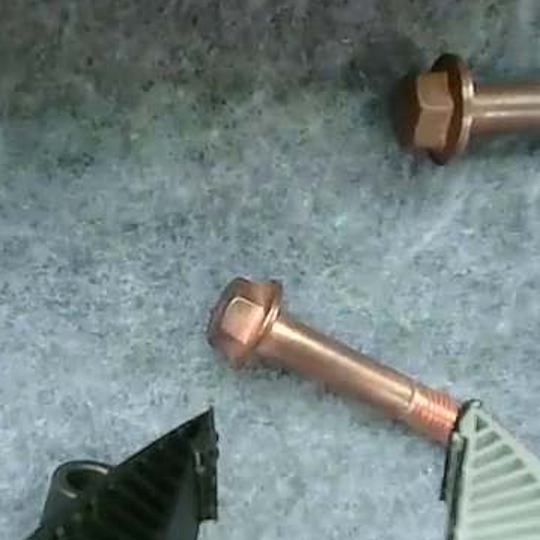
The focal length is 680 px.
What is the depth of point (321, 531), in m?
0.162
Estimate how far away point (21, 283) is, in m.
0.146
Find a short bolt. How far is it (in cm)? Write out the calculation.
Location: (321, 361)
Endpoints: (214, 307), (451, 397)
Span in pixels = √((451 − 214)² + (397 − 307)²) = 254 px
Real span ≈ 5.8 cm
Distance = focal length × real span / span in pixels = 680 × 5.8 / 254 = 15.5 cm
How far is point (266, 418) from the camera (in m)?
0.155
